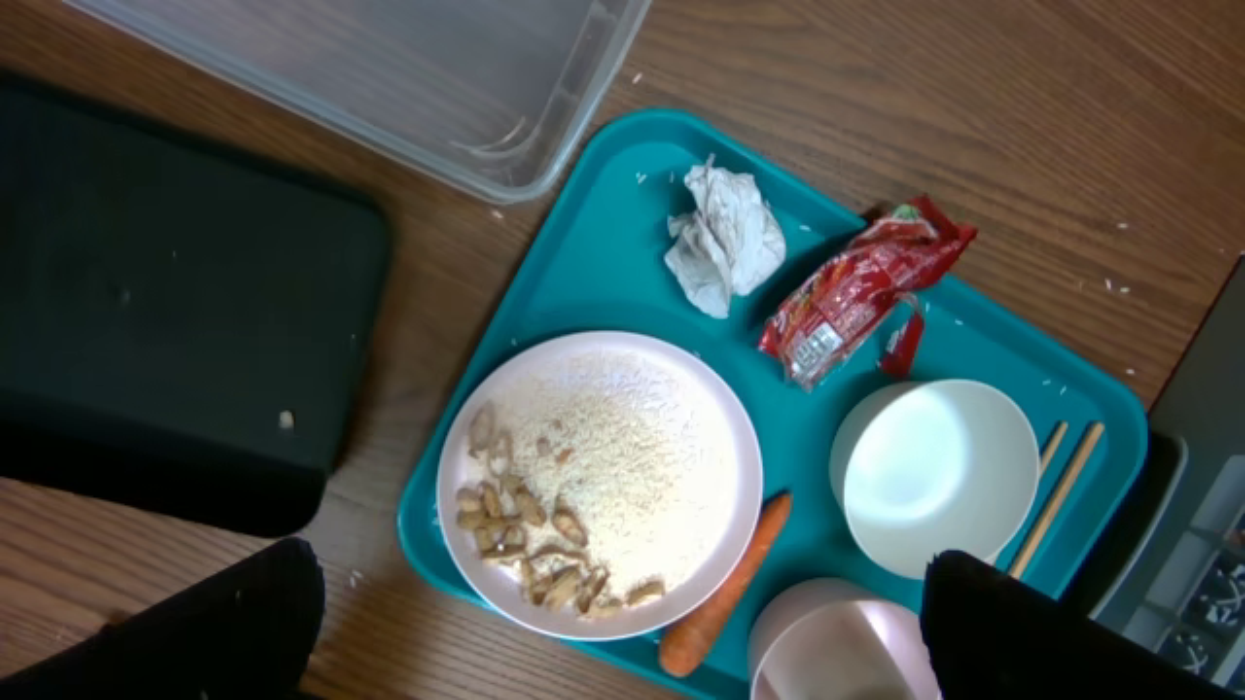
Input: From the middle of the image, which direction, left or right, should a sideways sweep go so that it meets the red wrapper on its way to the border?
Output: right
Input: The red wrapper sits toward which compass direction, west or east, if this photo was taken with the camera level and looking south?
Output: west
